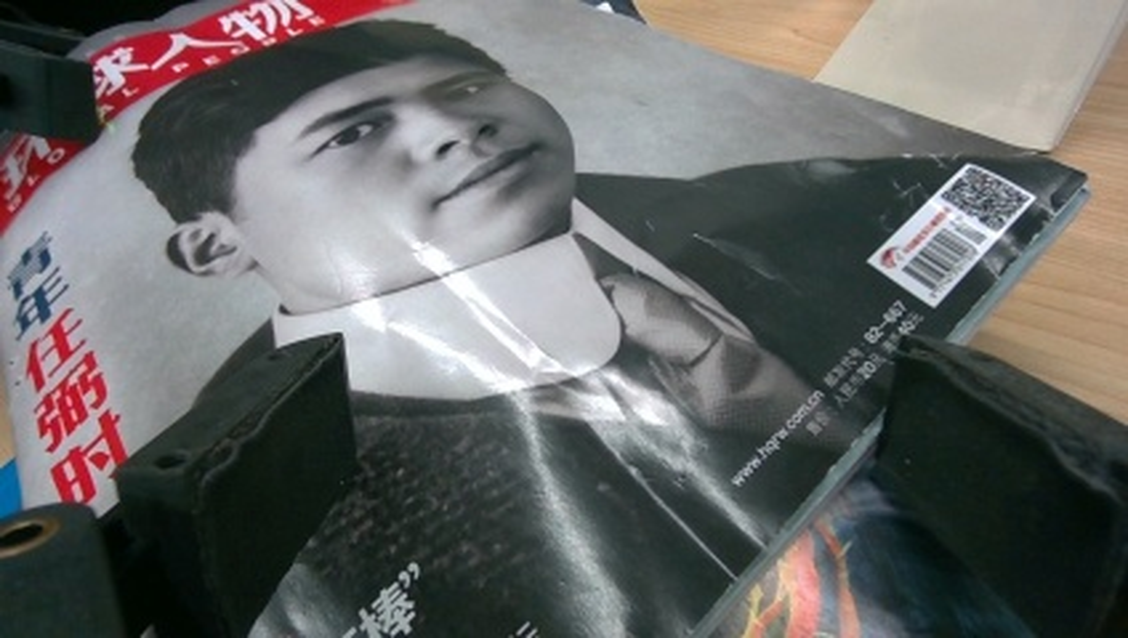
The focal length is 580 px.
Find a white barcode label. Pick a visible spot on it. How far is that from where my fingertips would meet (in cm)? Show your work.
Where the fingertips would meet: pixel (608, 363), depth ≈ 11.2 cm
White barcode label: pixel (943, 243), depth ≈ 10.7 cm
Forward = object depth - fingertip depth = 10.7 - 11.2 = -0.5 cm
Right of the fingertips ≈ 6.2 cm
Down from the fingertips ≈ -2.3 cm
Straight-line distance = √(forward² + right² + down²) = √((-0.5)² + 6.2² + (-2.3)²) = 6.6 cm
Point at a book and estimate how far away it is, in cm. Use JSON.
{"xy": [621, 237], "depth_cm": 12.1}
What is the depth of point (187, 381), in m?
0.116
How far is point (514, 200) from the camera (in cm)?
13.2
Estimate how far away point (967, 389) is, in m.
0.072
